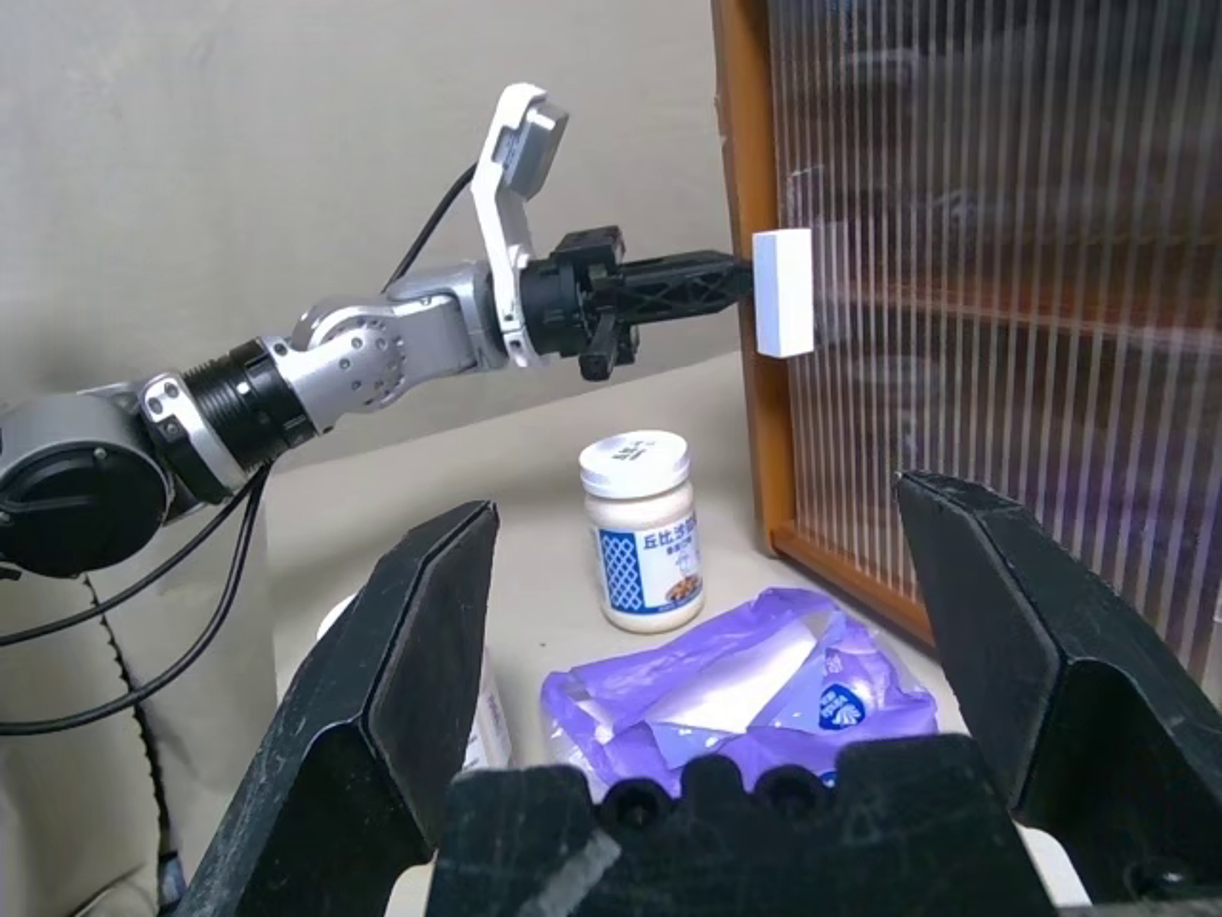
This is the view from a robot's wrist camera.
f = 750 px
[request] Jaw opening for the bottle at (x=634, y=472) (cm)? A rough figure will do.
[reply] 5 cm
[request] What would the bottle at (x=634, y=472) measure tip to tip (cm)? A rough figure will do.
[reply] 10 cm
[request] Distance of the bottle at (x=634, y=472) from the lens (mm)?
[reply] 359 mm
